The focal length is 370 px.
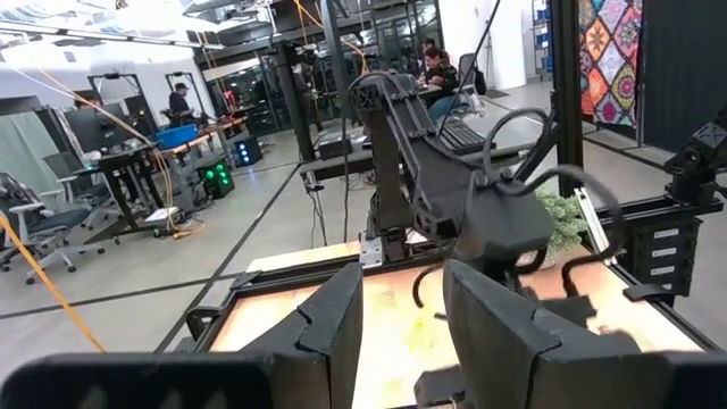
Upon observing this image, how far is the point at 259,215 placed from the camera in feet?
13.001

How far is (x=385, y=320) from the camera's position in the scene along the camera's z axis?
63.4 cm

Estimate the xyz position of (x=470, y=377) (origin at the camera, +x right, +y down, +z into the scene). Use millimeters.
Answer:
(24, 40, 85)

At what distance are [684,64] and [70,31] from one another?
20.536 feet

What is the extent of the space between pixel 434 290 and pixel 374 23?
475.9 cm

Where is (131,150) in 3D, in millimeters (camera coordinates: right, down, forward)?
(-2530, -622, 3922)

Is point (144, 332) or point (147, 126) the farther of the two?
point (147, 126)

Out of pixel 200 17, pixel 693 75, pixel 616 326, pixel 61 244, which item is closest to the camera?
pixel 616 326

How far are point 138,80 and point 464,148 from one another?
501.8 cm

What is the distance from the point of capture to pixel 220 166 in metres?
5.000

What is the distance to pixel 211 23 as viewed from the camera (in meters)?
4.985

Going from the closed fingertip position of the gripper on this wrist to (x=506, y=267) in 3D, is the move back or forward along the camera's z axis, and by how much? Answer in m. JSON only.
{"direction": "forward", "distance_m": 0.184}

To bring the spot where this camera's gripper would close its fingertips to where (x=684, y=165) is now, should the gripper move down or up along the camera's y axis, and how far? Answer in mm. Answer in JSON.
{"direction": "up", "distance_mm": 101}

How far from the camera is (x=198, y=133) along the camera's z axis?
4.921 m

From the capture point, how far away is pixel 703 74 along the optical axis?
2701mm

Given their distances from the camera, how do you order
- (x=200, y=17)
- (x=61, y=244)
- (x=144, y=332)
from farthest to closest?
(x=200, y=17)
(x=61, y=244)
(x=144, y=332)

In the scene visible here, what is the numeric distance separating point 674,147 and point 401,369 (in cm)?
367.9

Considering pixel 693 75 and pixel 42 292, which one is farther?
pixel 42 292

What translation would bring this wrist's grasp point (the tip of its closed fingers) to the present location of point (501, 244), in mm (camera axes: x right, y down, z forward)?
(90, 8, 163)

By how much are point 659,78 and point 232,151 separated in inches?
203.29

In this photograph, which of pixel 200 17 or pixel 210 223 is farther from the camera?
pixel 200 17

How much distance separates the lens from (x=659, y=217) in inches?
28.31

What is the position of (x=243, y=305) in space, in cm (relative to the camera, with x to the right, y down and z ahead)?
(-26.0, 20.5, 77.8)

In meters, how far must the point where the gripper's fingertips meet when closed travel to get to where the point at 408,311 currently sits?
0.562

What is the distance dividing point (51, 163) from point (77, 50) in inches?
57.90

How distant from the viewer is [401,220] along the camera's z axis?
2.454ft

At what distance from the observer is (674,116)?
3.012m
